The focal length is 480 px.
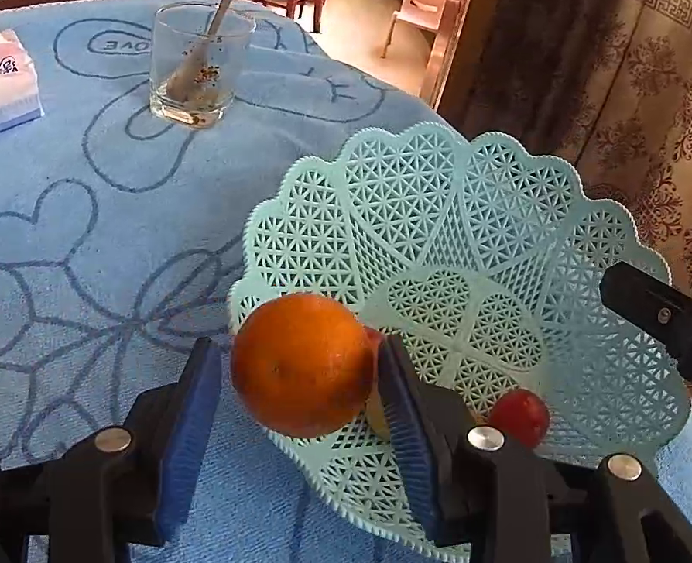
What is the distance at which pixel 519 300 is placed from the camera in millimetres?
256

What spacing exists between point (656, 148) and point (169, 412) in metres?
0.917

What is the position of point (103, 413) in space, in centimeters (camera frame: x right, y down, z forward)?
(-9.9, 5.8, 17.5)

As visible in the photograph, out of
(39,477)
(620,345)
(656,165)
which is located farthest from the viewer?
(656,165)

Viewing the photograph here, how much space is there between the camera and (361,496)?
15.6 cm

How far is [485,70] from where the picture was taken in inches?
37.33

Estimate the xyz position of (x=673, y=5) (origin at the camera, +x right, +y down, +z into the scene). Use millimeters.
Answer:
(551, -418, 540)

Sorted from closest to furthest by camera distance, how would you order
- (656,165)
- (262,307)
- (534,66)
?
(262,307)
(656,165)
(534,66)

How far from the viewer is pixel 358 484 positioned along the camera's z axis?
6.46 inches

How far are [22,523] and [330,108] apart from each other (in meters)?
0.345

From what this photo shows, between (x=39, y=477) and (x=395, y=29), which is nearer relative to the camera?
(x=39, y=477)

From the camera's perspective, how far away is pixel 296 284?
0.217m

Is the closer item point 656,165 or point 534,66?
point 656,165

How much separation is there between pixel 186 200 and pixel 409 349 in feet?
0.491

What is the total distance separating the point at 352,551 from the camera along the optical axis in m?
0.166

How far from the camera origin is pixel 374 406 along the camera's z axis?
0.193m

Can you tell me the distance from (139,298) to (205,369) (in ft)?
0.423

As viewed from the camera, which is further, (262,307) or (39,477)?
(262,307)

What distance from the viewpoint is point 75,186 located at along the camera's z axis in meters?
0.245

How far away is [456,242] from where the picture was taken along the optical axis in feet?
0.871

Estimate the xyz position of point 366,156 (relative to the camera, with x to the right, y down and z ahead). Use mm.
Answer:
(11, -65, 241)

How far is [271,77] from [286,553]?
13.66 inches

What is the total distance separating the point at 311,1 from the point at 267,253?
3073mm
